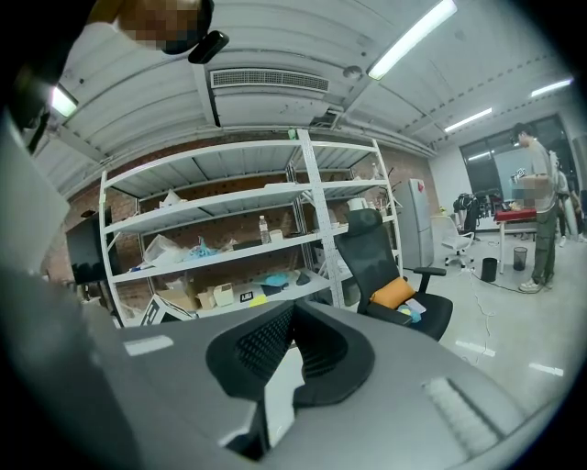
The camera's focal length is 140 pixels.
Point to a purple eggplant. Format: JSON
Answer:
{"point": null}
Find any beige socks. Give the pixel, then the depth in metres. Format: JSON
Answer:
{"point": null, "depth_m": null}
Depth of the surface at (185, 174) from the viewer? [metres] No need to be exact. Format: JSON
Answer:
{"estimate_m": 1.1}
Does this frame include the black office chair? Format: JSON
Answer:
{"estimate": true}
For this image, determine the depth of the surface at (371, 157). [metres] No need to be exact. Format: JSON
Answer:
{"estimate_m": 2.2}
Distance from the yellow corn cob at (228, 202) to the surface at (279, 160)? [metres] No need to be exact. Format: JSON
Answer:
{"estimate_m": null}
